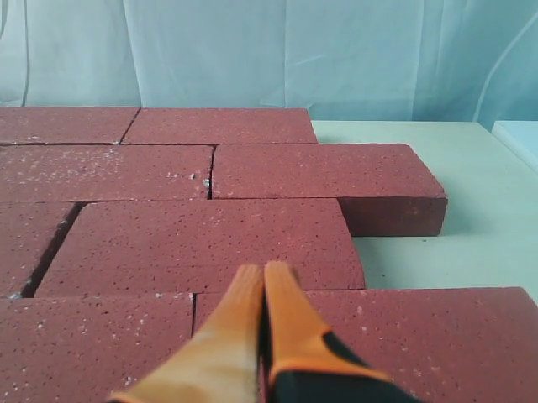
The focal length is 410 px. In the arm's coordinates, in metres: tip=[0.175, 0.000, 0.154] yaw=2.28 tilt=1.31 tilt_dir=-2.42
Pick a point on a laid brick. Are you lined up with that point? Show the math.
Laid brick: pixel (150, 247)
Spot straight below the gripper: below the picture
Gap right in the picture ≈ -0.094 m
Gap up in the picture ≈ 0.164 m
Picture right, in the arm's axes = (cos(yaw), sin(yaw)) = (cos(2.28), sin(2.28)) = (-0.651, 0.759)
Picture up, in the arm's axes = (-sin(yaw), cos(yaw)) = (-0.759, -0.651)
Move = gap right · picture right + gap up · picture up = -0.094 · (-0.651, 0.759) + 0.164 · (-0.759, -0.651) = (-0.063, -0.178) m
New position = tip + move = (0.175, 0.000) + (-0.063, -0.178) = (0.112, -0.178) m
Length of the move = √((-0.063)² + (-0.178)²) = 0.189 m
Lined up (within 0.02 m)? 0.189 ≥ 0.02, so no
